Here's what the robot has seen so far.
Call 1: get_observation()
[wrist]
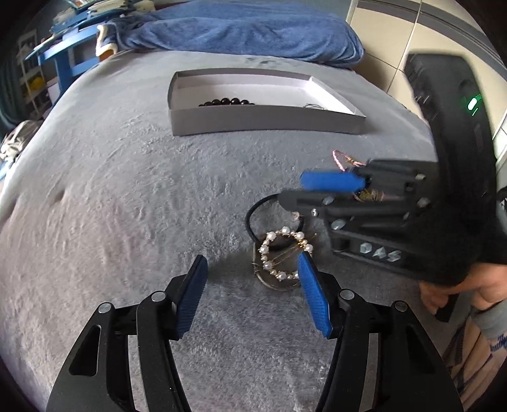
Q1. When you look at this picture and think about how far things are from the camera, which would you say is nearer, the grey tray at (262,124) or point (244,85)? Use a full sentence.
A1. Looking at the grey tray at (262,124) and point (244,85), the camera sits closer to the grey tray at (262,124).

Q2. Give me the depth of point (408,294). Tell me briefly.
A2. The z-distance from the camera to point (408,294) is 12.6 cm.

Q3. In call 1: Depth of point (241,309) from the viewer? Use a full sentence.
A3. Relative to the camera, point (241,309) sits at a depth of 11.3 cm.

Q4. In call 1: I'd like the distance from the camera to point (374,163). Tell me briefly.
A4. In camera coordinates, point (374,163) has a depth of 13.9 cm.

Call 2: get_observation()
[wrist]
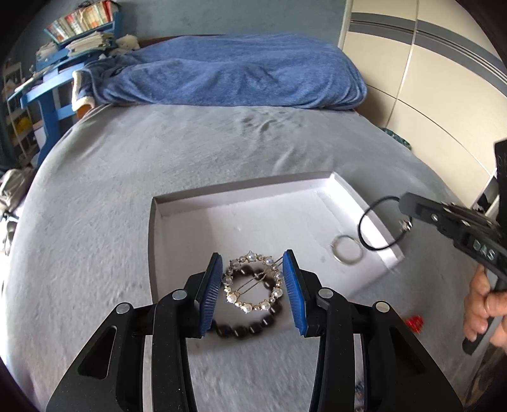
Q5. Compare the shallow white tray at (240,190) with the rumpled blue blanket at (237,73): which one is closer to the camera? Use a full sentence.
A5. Checking the shallow white tray at (240,190) against the rumpled blue blanket at (237,73), the one with less depth is the shallow white tray.

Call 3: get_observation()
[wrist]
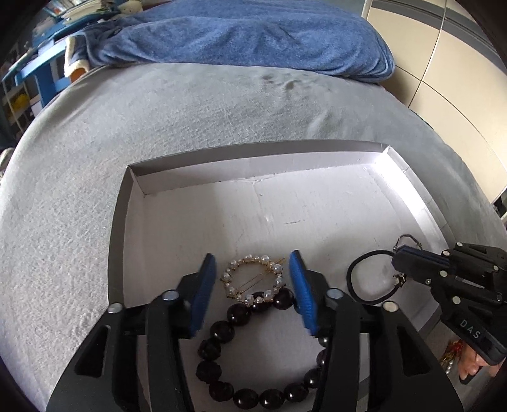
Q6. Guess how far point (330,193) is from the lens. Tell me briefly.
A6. Along the camera's viewing axis, point (330,193) is 18.1 cm out.

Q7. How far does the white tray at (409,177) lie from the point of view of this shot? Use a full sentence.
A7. The estimated depth of the white tray at (409,177) from the camera is 18.1 cm.

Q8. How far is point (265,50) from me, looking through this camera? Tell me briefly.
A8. Point (265,50) appears at a camera distance of 51.8 cm.

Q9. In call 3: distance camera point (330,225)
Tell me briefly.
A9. The image puts point (330,225) at a depth of 16.0 cm.

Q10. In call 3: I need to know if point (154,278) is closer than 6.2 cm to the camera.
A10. No

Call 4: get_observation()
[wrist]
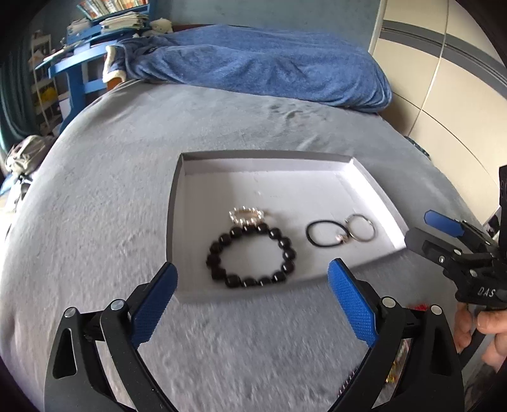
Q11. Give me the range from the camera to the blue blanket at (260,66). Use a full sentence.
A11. Along the camera's viewing axis, the blue blanket at (260,66) is 65.4 cm out.

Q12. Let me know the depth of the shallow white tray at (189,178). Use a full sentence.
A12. Measured from the camera, the shallow white tray at (189,178) is 26.2 cm away.

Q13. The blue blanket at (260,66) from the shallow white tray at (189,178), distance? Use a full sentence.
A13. Between the blue blanket at (260,66) and the shallow white tray at (189,178), the distance is 68.3 cm.

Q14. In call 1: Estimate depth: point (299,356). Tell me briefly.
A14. From the lens, point (299,356) is about 9.5 cm away.

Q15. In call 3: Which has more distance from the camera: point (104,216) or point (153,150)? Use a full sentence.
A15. Of point (153,150) and point (104,216), the one with the larger depth is point (153,150).

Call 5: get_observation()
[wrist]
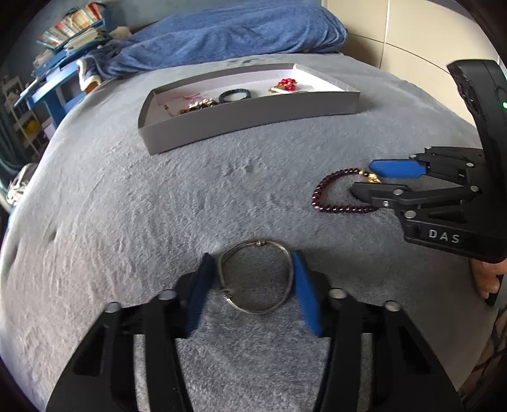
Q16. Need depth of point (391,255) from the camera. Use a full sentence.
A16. From where the picture was taken, point (391,255) is about 10.8 cm away.

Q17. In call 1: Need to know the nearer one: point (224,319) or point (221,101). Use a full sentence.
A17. Comparing point (224,319) with point (221,101), the nearer to the camera is point (224,319).

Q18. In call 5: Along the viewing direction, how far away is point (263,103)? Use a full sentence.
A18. Seen from the camera, point (263,103) lies at a depth of 18.7 cm.

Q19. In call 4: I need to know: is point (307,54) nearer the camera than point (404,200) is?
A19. No

